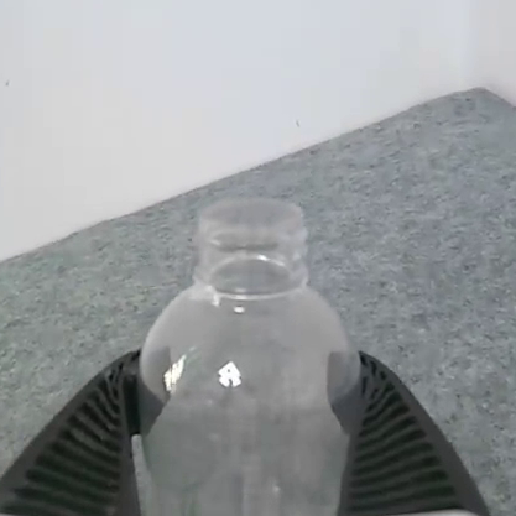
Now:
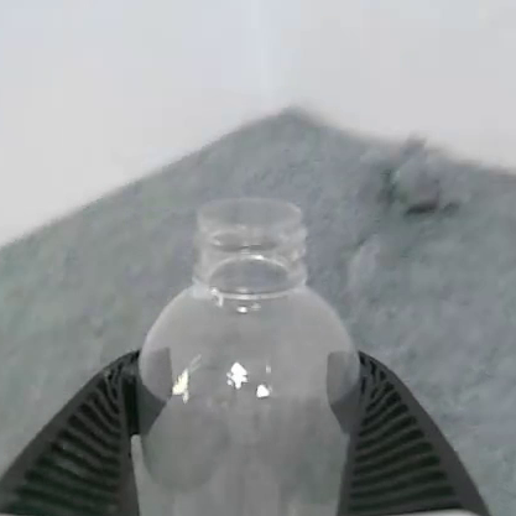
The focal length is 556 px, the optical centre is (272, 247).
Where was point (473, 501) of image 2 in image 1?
on the gripper
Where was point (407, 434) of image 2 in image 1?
on the gripper
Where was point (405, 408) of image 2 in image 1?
on the gripper
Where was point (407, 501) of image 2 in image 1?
on the gripper
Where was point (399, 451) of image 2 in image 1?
on the gripper
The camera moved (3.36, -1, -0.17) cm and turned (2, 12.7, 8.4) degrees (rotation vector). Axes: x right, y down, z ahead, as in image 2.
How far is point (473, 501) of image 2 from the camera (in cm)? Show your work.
In image 1: it moves with the camera, so can't triangulate
Estimated depth ~ 8.2 cm
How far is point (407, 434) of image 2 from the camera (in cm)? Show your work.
In image 1: it moves with the camera, so can't triangulate
Estimated depth ~ 9.7 cm
